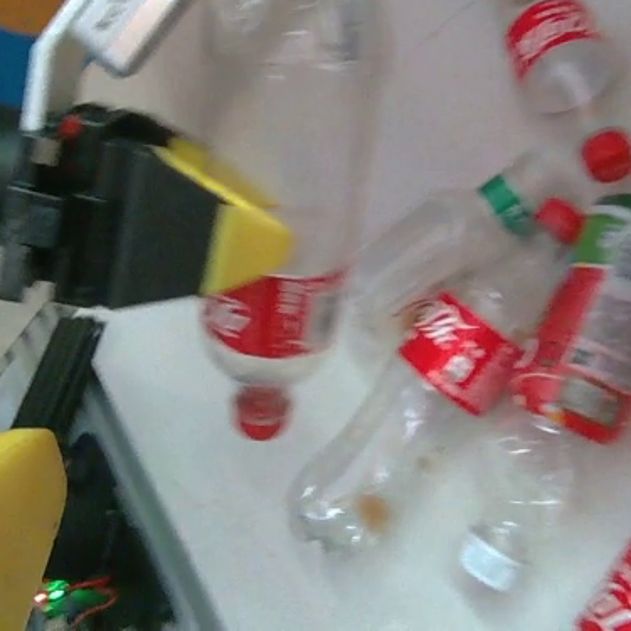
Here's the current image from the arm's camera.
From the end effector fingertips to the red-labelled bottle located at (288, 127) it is 16.5cm.
